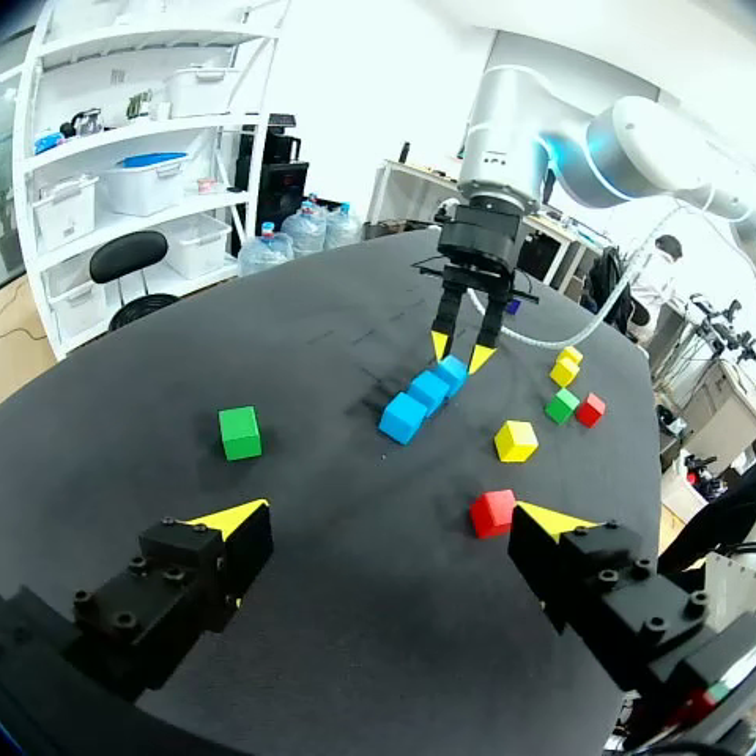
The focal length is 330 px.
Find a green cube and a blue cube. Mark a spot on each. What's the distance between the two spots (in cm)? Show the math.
Green cube: at (240, 432), depth ≈ 23.7 cm
Blue cube: at (403, 413), depth ≈ 29.4 cm
Offset across the image ≈ 12.9 cm
Depth offset = 29.4 − 23.7 = 5.7 cm
Distance = √(offset across the image² + depth offset²) = √(12.9² + 5.7²) = 14.1 cm
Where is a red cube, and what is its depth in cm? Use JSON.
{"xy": [492, 511], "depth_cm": 24.0}
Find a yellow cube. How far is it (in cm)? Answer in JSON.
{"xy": [517, 441], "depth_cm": 30.2}
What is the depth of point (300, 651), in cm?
15.7
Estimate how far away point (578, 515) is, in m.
0.29
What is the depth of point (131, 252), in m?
0.79
